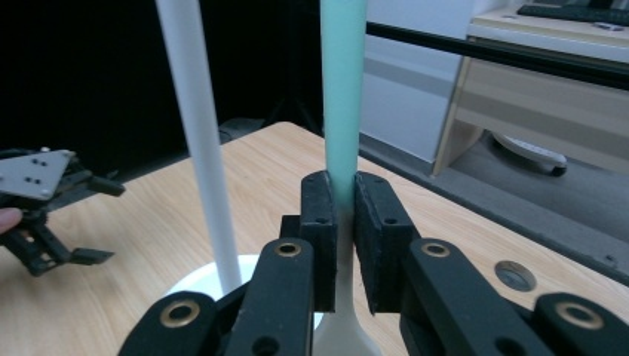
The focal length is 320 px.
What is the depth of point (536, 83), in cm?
118.4
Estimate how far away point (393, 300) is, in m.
0.081
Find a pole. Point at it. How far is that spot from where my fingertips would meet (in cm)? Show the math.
Where the fingertips would meet: pixel (339, 196), depth ≈ 11.2 cm
Pole: pixel (196, 126), depth ≈ 18.6 cm
Forward = object depth − fingertip depth = 18.6 − 11.2 = 7.4 cm
Right of the fingertips ≈ -7.6 cm
Down from the fingertips ≈ -3.6 cm
Distance = √(forward² + right² + down²) = √(7.4² + (-7.6)² + (-3.6)²) = 11.2 cm
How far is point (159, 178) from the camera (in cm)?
57.5
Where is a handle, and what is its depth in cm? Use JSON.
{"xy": [343, 89], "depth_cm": 8.5}
